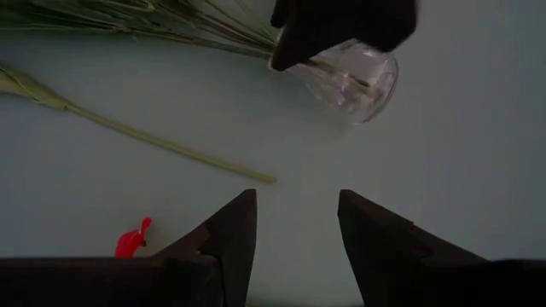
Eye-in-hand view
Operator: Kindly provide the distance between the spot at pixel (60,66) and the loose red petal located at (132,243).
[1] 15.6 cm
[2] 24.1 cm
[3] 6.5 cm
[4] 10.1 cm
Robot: 1
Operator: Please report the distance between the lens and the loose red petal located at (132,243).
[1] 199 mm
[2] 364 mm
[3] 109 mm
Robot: 1
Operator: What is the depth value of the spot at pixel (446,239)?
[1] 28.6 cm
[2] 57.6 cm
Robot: 1
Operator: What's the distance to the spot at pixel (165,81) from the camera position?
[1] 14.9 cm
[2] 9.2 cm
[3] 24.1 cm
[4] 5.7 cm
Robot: 3
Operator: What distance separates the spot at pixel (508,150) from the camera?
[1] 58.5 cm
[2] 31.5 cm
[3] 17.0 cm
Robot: 2
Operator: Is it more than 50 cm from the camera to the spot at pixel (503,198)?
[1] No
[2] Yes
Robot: 1
